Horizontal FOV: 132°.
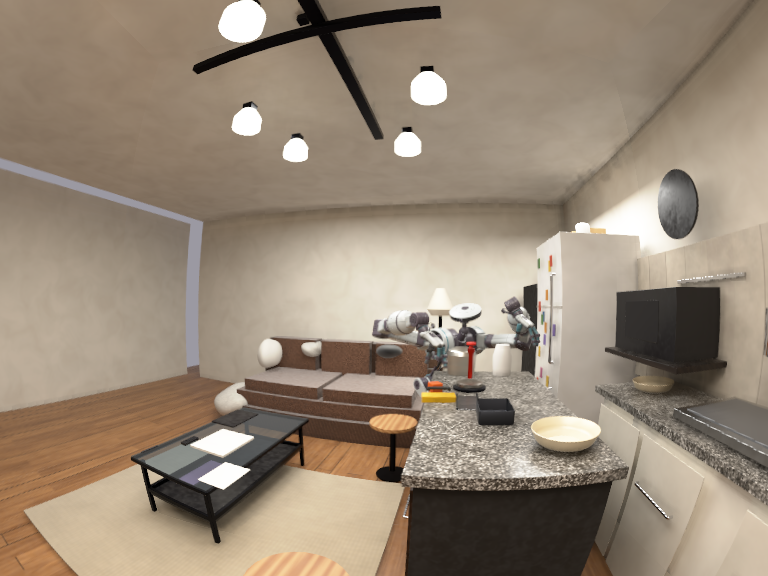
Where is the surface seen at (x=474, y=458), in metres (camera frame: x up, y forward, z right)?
(-0.509, 0.879, 0.270)

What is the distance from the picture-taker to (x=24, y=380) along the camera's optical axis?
2.147 m

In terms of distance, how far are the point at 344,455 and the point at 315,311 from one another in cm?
239.8

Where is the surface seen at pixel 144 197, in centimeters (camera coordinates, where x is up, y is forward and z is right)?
(124.9, 365.2, -330.6)

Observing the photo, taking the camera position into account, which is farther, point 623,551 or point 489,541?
point 623,551

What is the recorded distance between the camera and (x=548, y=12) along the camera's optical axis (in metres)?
1.059

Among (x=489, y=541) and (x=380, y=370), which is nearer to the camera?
(x=489, y=541)

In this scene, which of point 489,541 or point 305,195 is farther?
point 305,195

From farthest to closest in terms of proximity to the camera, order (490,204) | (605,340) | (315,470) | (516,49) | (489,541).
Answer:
(490,204), (315,470), (605,340), (516,49), (489,541)

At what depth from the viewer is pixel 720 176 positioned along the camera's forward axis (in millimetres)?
1079

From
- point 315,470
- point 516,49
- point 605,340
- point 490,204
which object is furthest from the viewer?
point 490,204

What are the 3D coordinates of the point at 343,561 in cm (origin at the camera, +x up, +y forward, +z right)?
(-142.0, 131.2, -21.0)

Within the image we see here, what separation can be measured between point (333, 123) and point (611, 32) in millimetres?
2010

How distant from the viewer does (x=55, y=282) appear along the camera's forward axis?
8.925 feet

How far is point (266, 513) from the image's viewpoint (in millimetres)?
1683

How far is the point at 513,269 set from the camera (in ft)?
13.703

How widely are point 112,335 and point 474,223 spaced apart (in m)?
5.407

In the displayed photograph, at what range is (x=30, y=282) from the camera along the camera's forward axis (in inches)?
92.16

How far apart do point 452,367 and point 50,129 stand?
12.356 feet

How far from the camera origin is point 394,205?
454.8 centimetres

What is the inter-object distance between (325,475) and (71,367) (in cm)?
370.2

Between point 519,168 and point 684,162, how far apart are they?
177.8 cm

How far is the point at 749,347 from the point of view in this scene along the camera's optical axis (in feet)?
2.723
